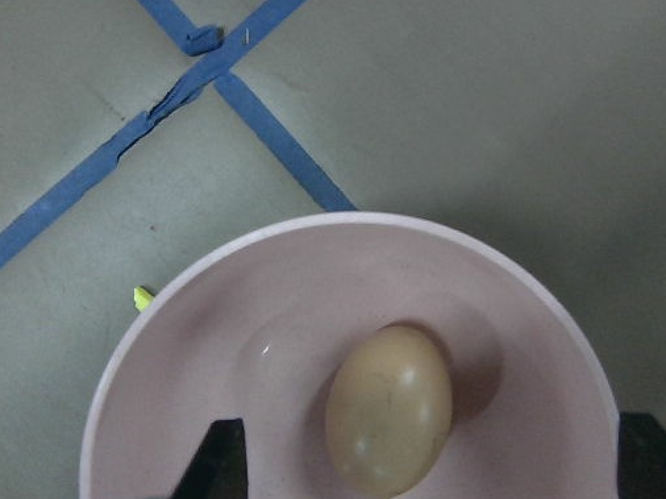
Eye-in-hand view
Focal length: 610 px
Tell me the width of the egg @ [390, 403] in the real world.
4.1 centimeters.
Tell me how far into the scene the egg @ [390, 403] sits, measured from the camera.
19.7 centimeters.
